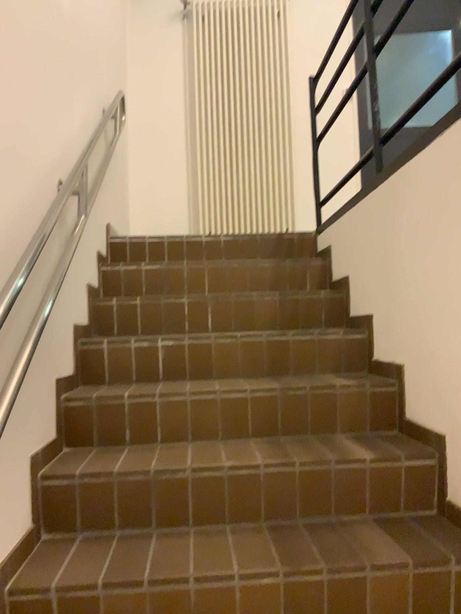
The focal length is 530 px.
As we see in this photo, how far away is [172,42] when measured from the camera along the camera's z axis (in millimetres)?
4258

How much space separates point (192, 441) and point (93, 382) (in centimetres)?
52

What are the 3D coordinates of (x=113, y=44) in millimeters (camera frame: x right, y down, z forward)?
(-775, -1742, 3470)

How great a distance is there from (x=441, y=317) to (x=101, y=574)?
3.73 feet

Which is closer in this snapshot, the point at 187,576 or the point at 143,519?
the point at 187,576

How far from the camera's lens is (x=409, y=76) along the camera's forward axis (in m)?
4.48

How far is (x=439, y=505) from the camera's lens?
62.3 inches

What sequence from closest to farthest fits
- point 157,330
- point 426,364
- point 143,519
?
point 143,519
point 426,364
point 157,330

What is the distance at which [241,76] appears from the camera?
4.18 meters

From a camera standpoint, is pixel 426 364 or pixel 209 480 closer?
pixel 209 480

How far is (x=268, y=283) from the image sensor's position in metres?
2.67

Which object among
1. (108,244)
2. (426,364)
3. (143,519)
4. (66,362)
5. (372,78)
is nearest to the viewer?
(143,519)

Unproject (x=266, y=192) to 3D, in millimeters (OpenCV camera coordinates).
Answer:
(281, -895, 4095)

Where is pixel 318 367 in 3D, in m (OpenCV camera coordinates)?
(0.35, 0.24, 2.11)

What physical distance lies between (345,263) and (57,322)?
1.33m

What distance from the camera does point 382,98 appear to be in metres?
4.39

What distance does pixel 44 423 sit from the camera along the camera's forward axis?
163 centimetres

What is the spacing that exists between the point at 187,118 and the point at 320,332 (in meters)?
2.67

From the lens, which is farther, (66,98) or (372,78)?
(372,78)

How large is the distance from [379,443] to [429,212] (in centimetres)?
76

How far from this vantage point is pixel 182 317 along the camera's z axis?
2.35 m

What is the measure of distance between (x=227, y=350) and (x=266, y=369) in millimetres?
180

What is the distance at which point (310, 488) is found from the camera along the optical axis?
5.06 feet
